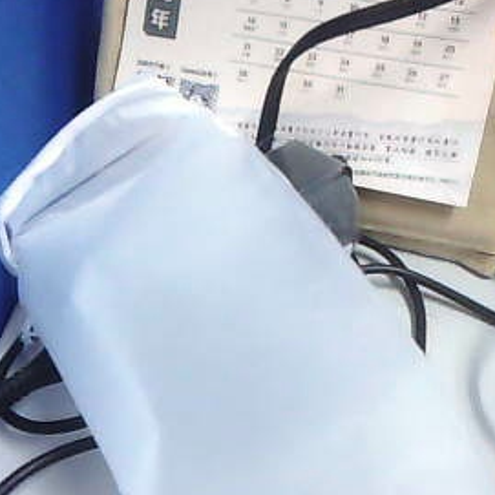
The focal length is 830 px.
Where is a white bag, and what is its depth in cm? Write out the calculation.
Location: (269, 419)
Edges: (118, 493), (418, 349)
Span in pixels = √((418 − 118)² + (493 − 349)²) = 333 px
Physical span ≈ 8.9 cm
Depth = focal length × physical span ÷ span in pixels = 830 × 8.9 ÷ 333 = 22.2 cm
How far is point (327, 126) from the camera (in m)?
0.34
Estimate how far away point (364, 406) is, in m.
0.22
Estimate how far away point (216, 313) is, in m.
0.24
